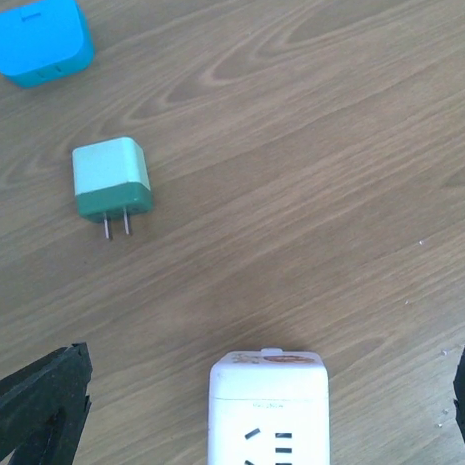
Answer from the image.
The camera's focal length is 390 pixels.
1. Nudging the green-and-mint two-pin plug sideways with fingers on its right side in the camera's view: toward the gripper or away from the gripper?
Away from the gripper
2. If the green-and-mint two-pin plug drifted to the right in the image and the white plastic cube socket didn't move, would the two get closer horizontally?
Yes
